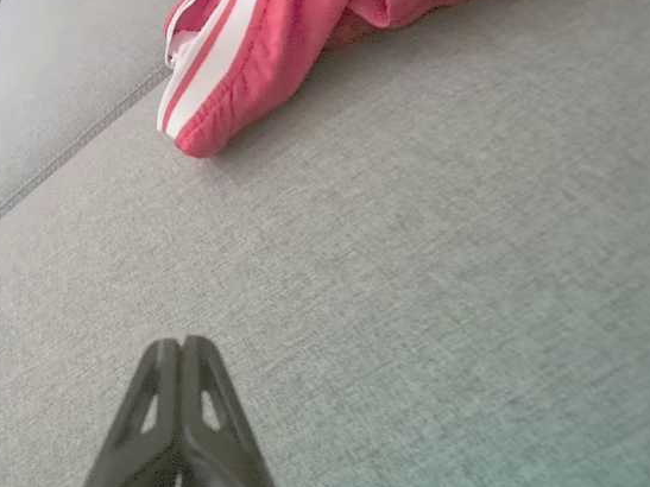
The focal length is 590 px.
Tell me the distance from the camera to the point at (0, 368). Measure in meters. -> 0.226
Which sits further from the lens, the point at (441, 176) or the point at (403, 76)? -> point at (403, 76)
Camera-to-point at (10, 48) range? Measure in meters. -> 0.957
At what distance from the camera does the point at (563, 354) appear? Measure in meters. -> 0.143
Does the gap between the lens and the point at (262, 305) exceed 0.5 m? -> no
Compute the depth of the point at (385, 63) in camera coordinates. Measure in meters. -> 0.249
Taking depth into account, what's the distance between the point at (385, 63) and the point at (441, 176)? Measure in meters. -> 0.076
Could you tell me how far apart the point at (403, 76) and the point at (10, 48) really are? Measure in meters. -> 0.960
